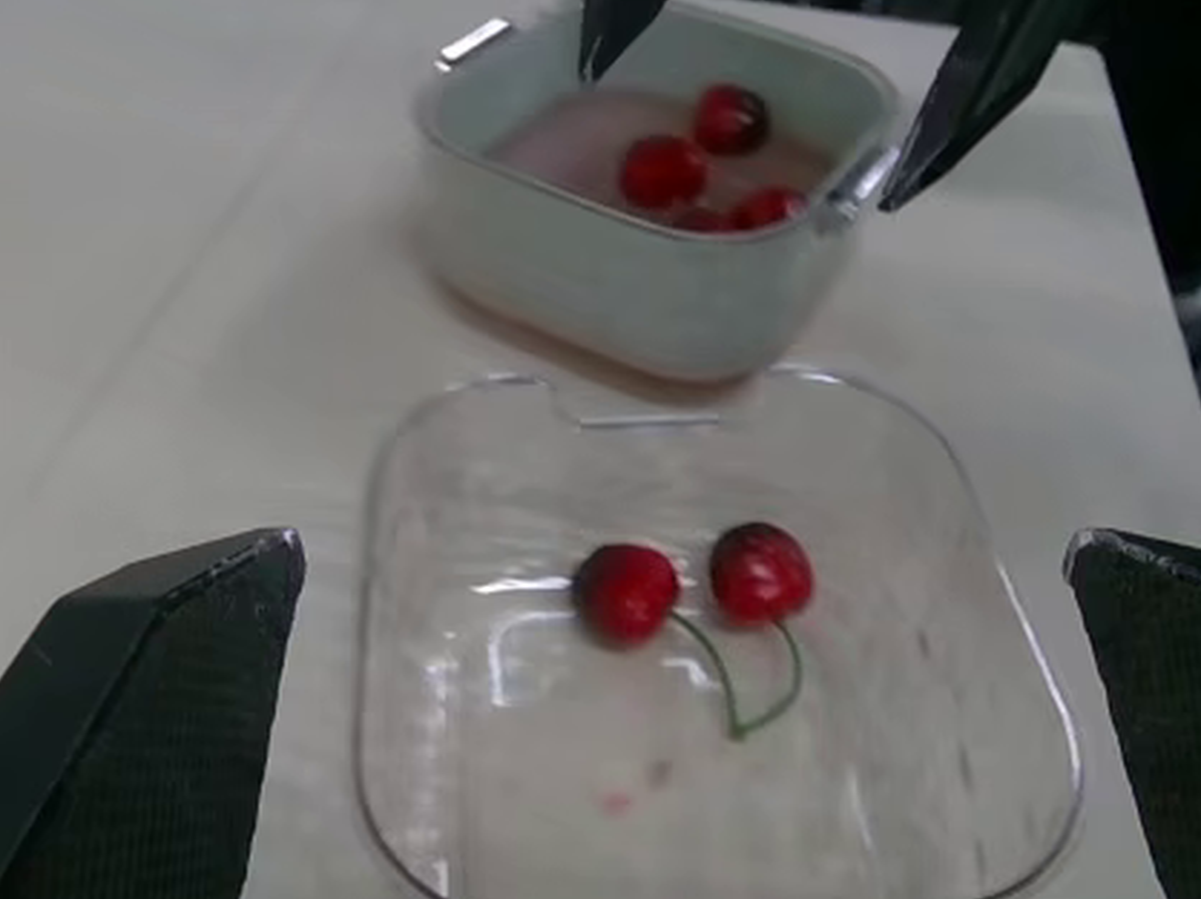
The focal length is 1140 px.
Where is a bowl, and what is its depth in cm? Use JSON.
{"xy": [601, 863], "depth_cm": 28.4}
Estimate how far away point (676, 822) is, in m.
0.293
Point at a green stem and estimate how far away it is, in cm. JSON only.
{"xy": [736, 733], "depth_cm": 31.2}
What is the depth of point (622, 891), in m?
0.279
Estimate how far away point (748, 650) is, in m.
0.330
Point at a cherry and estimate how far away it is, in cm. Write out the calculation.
Pixel: (762, 575)
Endpoints: (735, 527), (782, 620)
Size in the image = √((782 - 735)² + (620 - 527)²) = 104 px
Physical size ≈ 3.0 cm
Depth = focal length · physical size / size in the image = 1140 · 3.0 / 104 = 32.9 cm
